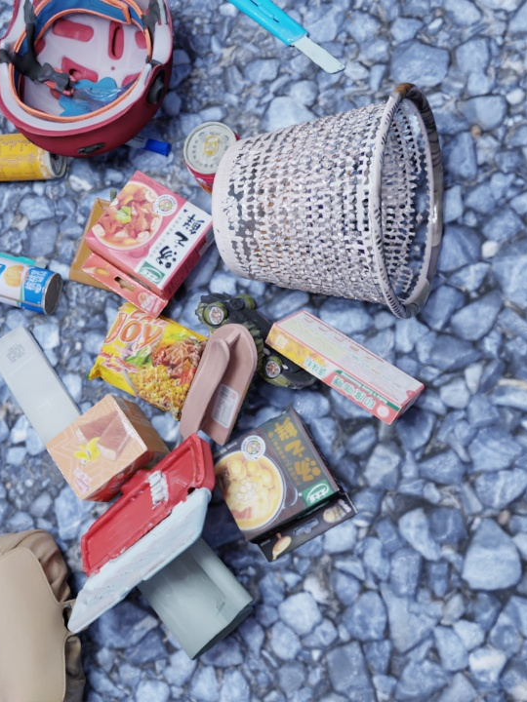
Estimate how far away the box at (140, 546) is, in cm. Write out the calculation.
Opposite edges: (198, 434), (70, 631)
True size ≈ 24.3 cm
Size in the image = sqrt((198 - 70)^2 + (631 - 434)^2) = 235 px
Focal length ≈ 900 px
Depth = focal length * true size / size in the image = 900 * 24.3 / 235 = 93.1 cm
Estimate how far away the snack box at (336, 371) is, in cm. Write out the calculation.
Opposite edges: (278, 321), (408, 405)
True size ≈ 16.3 cm
Size in the image = sqrt((408 - 278)^2 + (405 - 321)^2) = 155 px
Depth = focal length * true size / size in the image = 900 * 16.3 / 155 = 94.6 cm
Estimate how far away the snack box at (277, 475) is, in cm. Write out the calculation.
Opposite edges: (248, 431), (311, 539)
True size ≈ 13.3 cm
Size in the image = sqrt((311 - 248)^2 + (539 - 431)^2) = 125 px
Depth = focal length * true size / size in the image = 900 * 13.3 / 125 = 95.8 cm
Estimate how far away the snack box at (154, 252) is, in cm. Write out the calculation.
Opposite edges: (177, 193), (112, 290)
True size ≈ 13.2 cm
Size in the image = sqrt((177 - 112)^2 + (290 - 193)^2) = 117 px
Depth = focal length * true size / size in the image = 900 * 13.2 / 117 = 101.5 cm
